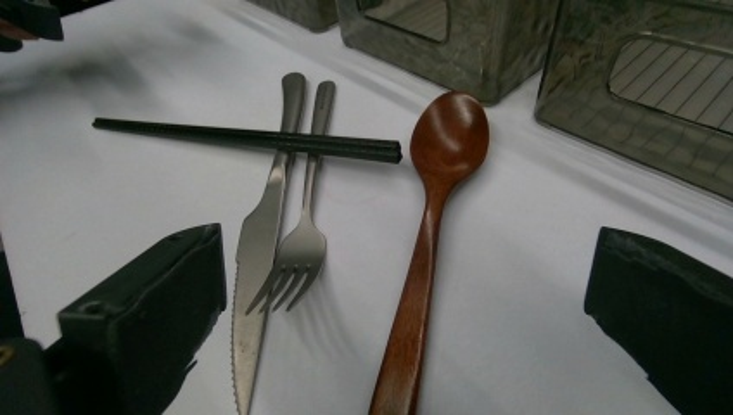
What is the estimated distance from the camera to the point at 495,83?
0.223 m

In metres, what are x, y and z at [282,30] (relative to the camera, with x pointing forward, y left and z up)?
(0.347, 0.077, 0.164)

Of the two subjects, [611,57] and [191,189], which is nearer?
[611,57]

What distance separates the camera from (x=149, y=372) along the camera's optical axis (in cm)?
6.1

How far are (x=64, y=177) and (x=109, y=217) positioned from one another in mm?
66

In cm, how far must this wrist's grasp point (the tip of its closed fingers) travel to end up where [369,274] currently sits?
6.0

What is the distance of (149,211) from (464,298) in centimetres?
17.8

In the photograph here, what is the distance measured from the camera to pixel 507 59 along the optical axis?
216 millimetres

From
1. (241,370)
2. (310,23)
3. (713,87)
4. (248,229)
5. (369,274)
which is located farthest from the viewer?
(310,23)

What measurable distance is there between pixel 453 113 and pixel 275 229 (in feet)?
0.366

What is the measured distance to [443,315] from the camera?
150mm

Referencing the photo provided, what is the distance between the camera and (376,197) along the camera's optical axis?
0.196 meters

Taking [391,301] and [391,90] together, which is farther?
[391,90]

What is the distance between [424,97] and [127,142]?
0.684 ft

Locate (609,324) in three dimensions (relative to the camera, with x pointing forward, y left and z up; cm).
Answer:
(8.4, -5.5, -2.6)

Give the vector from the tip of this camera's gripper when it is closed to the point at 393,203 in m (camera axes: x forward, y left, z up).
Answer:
(0.080, -0.005, 0.009)

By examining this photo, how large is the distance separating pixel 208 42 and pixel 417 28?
0.196m

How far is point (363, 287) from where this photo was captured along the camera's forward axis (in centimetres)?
16.3

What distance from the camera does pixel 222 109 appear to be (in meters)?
0.272

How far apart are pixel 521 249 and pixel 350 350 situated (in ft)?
0.278

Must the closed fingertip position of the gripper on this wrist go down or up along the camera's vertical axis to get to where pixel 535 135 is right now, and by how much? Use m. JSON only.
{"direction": "up", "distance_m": 0.047}

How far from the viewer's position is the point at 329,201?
0.199m

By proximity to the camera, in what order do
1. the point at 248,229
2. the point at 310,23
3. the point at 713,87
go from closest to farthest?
1. the point at 248,229
2. the point at 713,87
3. the point at 310,23

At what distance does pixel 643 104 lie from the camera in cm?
17.1

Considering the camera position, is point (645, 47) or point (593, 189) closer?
point (593, 189)

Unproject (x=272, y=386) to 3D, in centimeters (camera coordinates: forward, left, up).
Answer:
(14.1, 3.5, -6.8)

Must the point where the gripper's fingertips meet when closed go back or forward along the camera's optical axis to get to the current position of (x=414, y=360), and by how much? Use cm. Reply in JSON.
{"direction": "forward", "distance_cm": 2.4}
